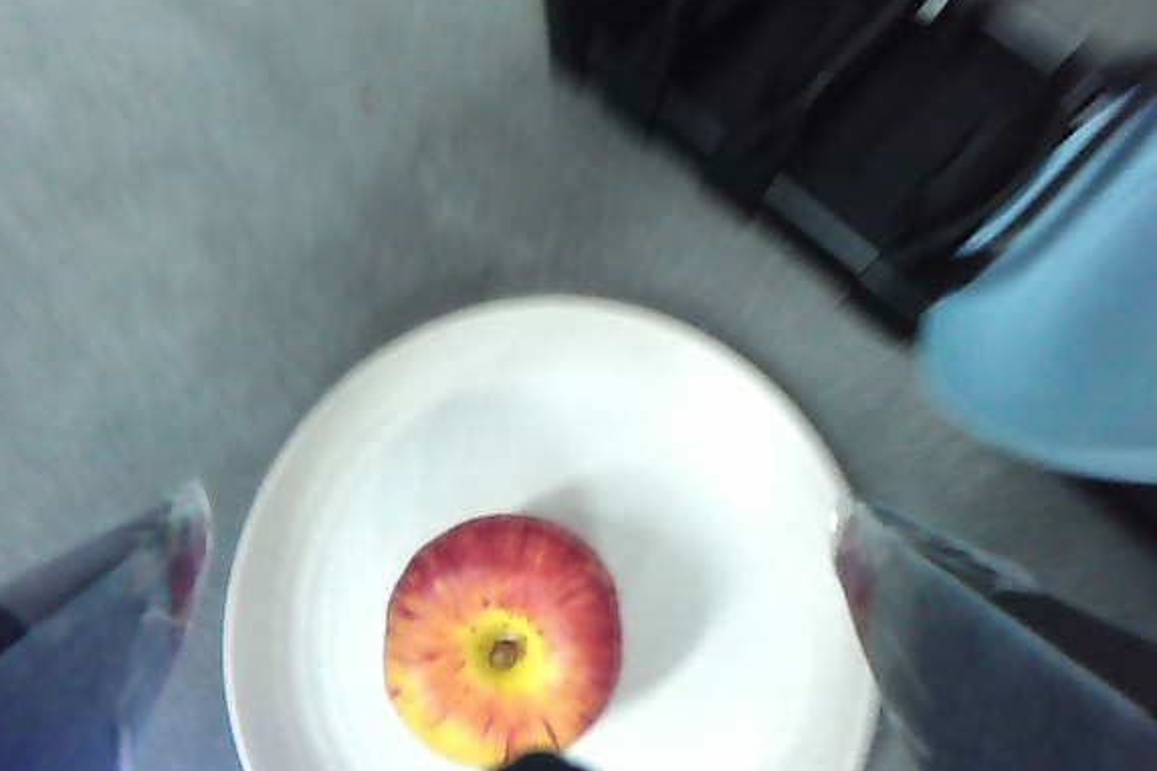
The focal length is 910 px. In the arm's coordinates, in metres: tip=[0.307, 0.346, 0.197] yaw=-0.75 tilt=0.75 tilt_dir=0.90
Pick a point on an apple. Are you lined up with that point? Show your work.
Apple: at (501, 636)
Spot straight below the gripper: (553, 597)
Gap right in the image ≈ -0.013 m
Gap up in the image ≈ -0.009 m
Image right, in the arm's axes = (cos(yaw), sin(yaw)) = (cos(-0.75), sin(-0.75)) = (0.732, -0.682)
Image up, in the arm's axes = (-sin(yaw), cos(yaw)) = (0.682, 0.732)
Move = gap right × image right + gap up × image up = -0.013 × (0.732, -0.682) + (-0.009) × (0.682, 0.732) = (-0.016, 0.002) m
Goal = tip + move = (0.307, 0.346) + (-0.016, 0.002) = (0.291, 0.348) m
Length of the move = √((-0.016)² + 0.002²) = 0.016 m
Lined up (within 0.02 m)? 0.016 < 0.02, so yes
